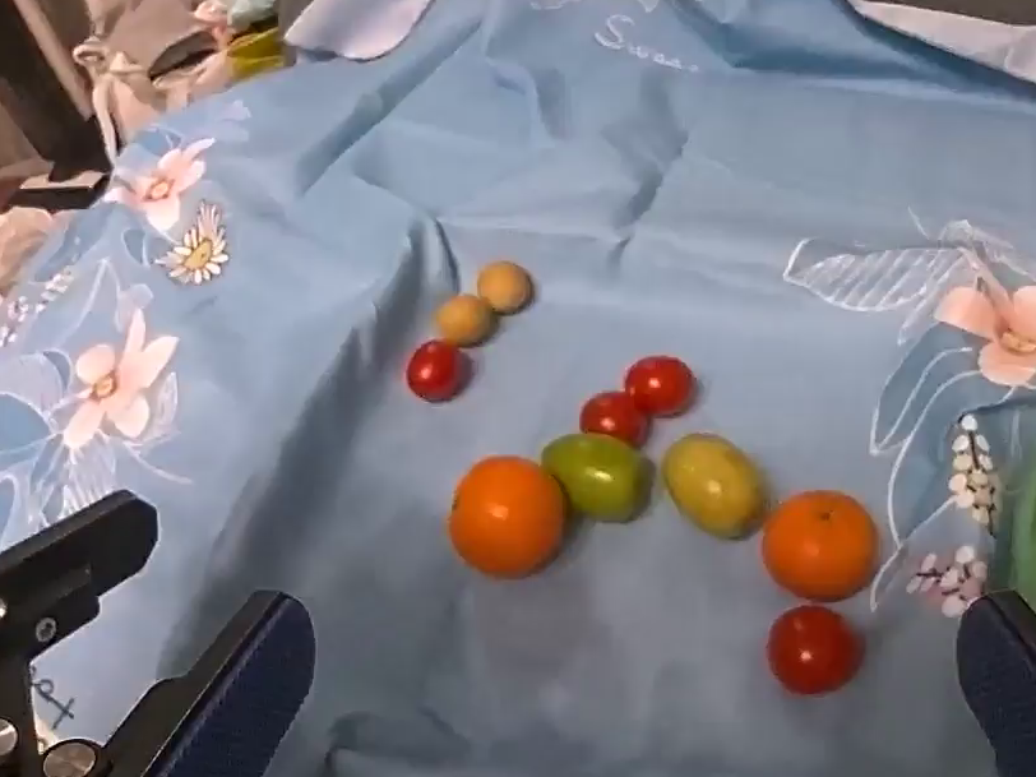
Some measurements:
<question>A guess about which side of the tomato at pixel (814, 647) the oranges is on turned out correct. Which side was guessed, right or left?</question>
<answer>left</answer>
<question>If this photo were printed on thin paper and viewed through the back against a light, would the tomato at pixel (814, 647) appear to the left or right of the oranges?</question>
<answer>left</answer>
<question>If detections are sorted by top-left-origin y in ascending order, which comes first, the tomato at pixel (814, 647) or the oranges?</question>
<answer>the oranges</answer>
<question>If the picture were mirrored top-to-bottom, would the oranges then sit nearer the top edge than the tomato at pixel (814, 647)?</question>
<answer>no</answer>
